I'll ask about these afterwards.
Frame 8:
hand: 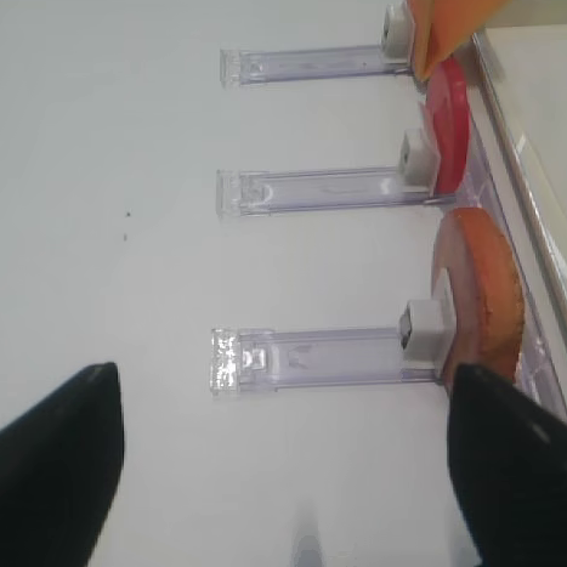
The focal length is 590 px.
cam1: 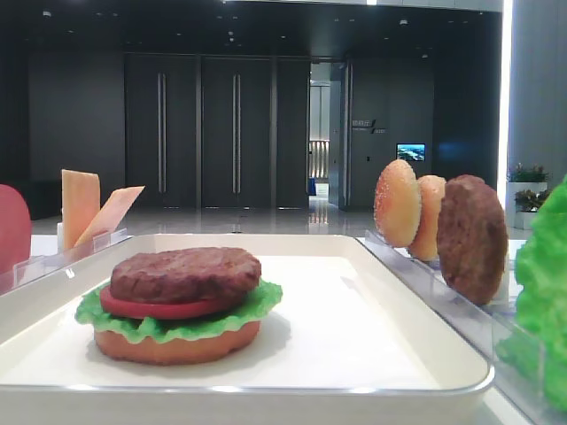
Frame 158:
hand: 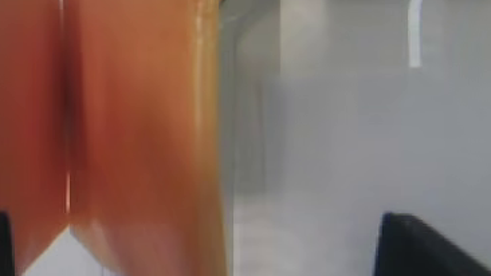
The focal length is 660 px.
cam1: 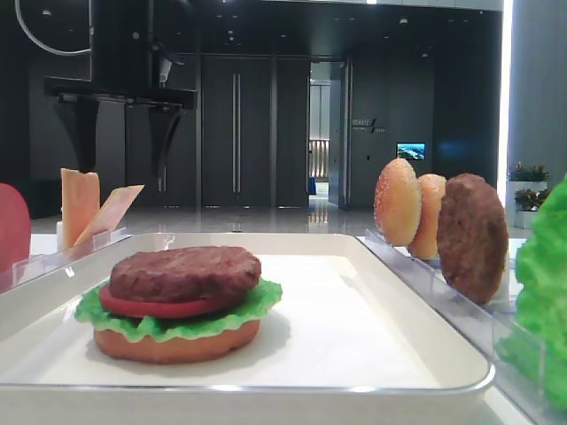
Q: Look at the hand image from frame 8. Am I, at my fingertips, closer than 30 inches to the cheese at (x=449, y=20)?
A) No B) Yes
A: B) Yes
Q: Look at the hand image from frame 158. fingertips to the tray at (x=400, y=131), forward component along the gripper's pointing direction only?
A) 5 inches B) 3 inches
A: B) 3 inches
